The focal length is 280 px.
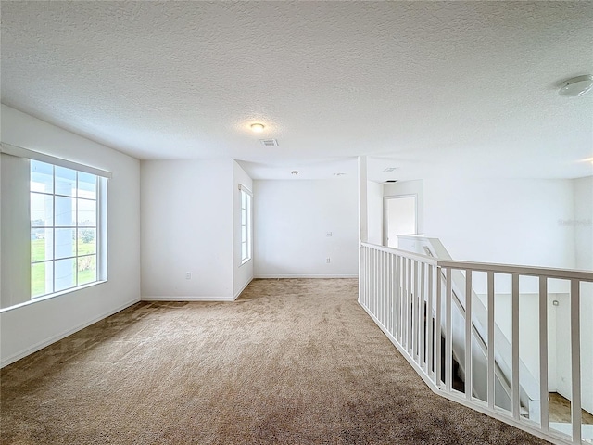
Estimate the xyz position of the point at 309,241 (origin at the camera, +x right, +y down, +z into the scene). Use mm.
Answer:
(313, 442, 6441)

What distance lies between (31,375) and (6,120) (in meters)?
2.13

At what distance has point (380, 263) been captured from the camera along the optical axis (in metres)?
3.36

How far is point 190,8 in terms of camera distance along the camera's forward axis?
4.33 ft

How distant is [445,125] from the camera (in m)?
2.88

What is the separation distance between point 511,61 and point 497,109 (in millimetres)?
844

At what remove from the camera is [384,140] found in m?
3.42

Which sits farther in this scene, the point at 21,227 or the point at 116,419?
the point at 21,227

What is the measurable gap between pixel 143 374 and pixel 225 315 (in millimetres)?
1491

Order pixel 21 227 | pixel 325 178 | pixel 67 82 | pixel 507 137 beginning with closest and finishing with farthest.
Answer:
pixel 67 82
pixel 21 227
pixel 507 137
pixel 325 178

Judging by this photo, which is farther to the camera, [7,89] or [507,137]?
[507,137]

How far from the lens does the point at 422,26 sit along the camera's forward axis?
144 centimetres

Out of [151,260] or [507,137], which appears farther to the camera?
[151,260]

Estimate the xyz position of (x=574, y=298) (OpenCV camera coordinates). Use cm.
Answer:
(149, 41, 149)

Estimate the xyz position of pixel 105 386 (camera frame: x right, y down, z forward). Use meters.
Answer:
(-1.42, 1.21, 2.06)

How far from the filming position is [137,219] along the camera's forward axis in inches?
171

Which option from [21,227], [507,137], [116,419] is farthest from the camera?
[507,137]

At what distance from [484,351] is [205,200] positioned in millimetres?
4122

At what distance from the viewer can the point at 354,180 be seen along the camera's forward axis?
21.1ft

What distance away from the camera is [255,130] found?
302 centimetres

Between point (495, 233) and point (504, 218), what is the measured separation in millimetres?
387

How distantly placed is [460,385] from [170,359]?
118 inches

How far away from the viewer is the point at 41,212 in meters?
2.76
